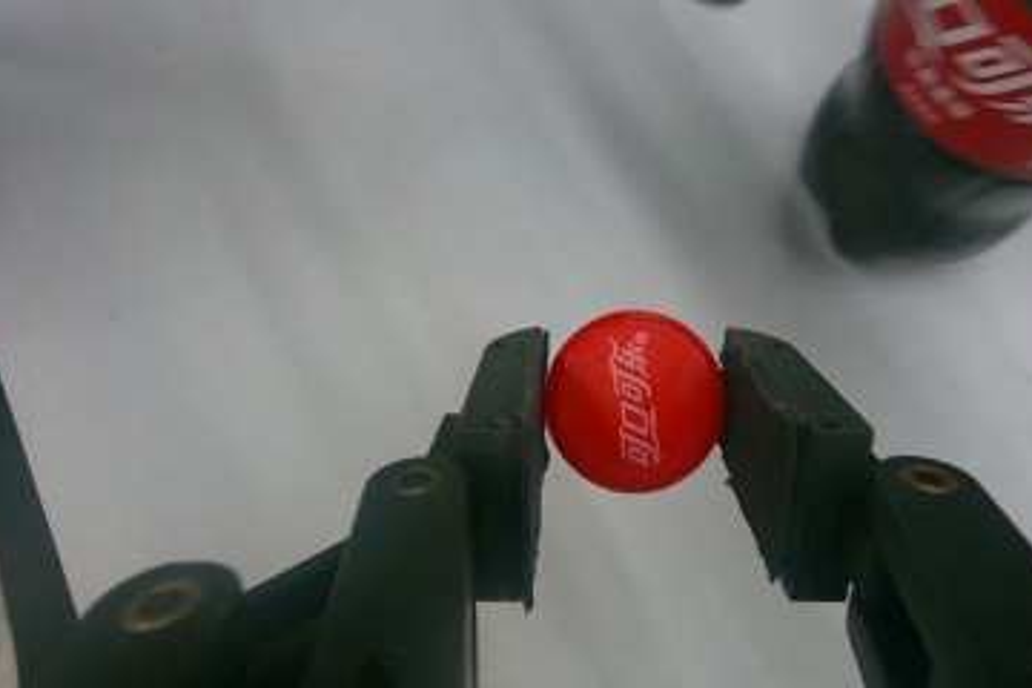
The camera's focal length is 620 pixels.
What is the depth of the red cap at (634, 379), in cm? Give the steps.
Real span: about 2.9 cm
Edges: (634, 311), (634, 491)
Span in the image = 491 - 311 = 180 px
Depth = focal length * real span / span in the image = 620 * 2.9 / 180 = 10.0 cm
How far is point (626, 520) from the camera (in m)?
0.17
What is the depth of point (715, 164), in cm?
19.7
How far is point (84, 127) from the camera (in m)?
0.21
